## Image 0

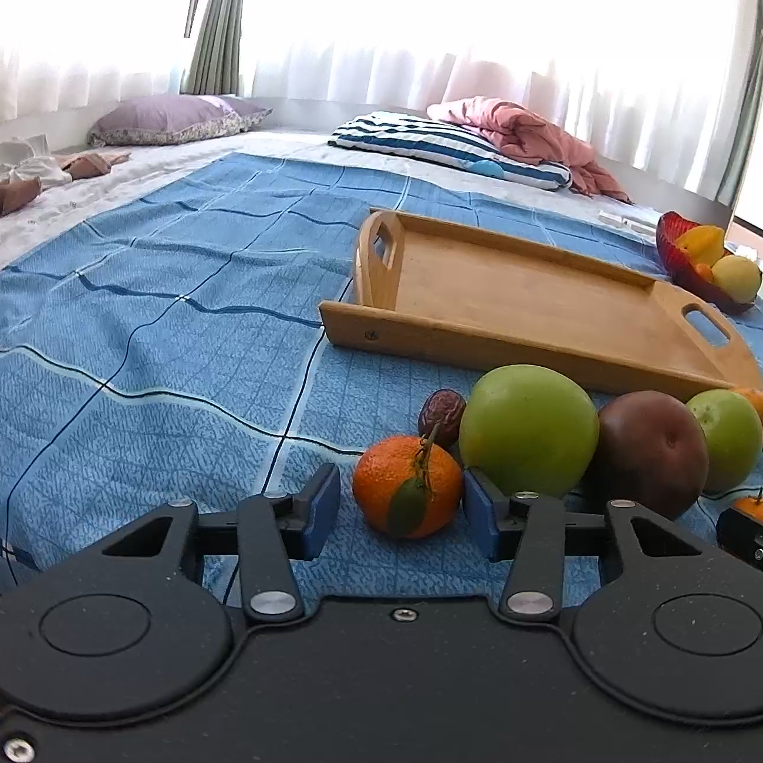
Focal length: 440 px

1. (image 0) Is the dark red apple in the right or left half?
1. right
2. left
1
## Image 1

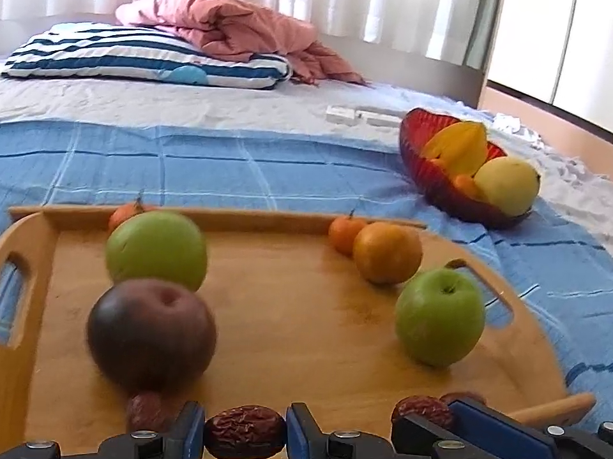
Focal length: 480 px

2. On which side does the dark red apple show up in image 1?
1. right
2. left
2
